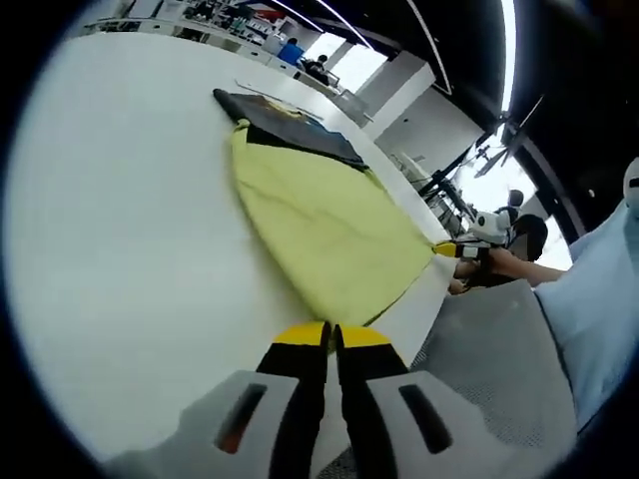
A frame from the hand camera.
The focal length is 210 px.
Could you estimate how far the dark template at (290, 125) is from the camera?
31 centimetres
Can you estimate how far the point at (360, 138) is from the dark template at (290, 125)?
52 centimetres
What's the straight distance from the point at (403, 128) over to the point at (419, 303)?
524 centimetres
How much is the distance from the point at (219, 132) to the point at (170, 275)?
19 centimetres
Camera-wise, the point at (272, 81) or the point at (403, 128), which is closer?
the point at (272, 81)
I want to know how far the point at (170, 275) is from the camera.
9 centimetres
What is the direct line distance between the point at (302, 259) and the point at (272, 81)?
68 centimetres
